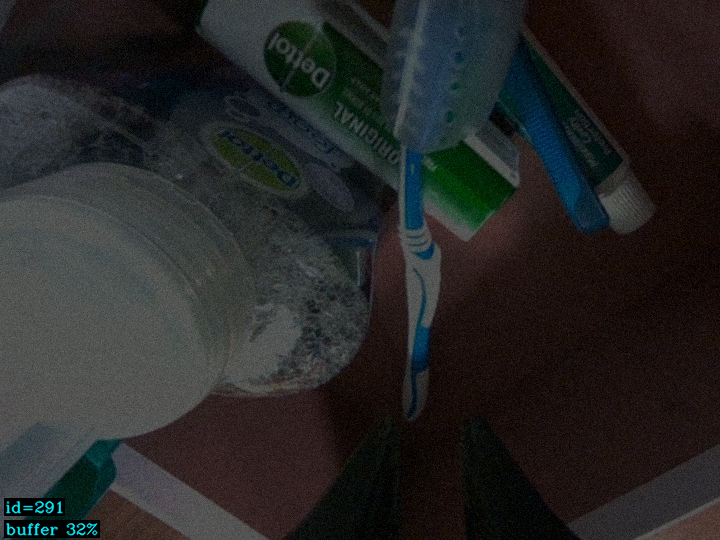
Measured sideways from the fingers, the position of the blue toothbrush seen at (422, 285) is 0.3 cm left.
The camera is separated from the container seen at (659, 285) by 19.4 cm.
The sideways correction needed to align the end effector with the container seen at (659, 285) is 9.0 cm right.
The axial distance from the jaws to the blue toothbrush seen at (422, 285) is 6.3 cm.
